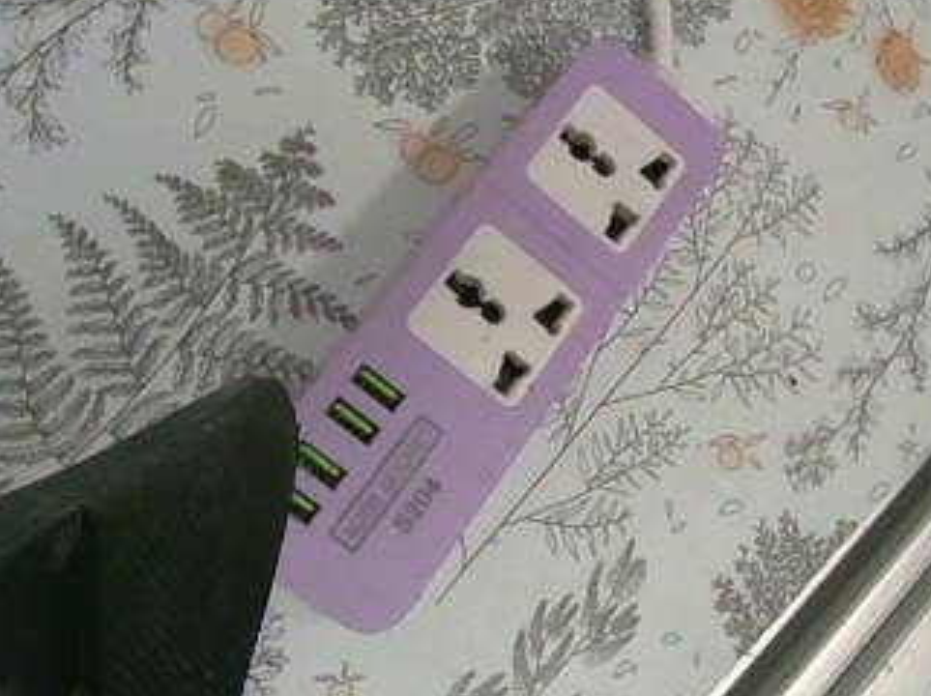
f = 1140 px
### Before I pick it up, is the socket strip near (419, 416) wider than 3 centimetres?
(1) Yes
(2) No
(1)

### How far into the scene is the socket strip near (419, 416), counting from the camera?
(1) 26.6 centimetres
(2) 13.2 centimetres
(1)

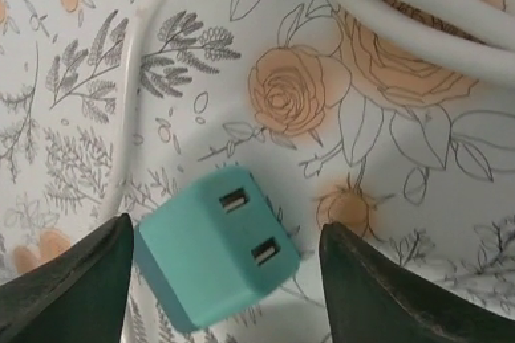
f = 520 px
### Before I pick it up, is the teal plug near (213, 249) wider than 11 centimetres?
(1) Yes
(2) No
(2)

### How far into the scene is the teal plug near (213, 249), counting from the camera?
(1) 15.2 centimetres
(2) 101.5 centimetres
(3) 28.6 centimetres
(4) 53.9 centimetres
(1)

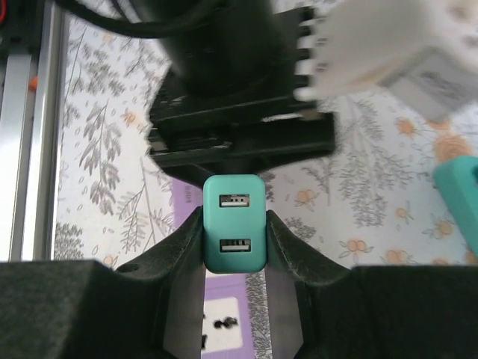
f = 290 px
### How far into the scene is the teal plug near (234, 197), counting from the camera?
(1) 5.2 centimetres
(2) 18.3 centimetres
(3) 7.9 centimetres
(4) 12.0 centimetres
(4)

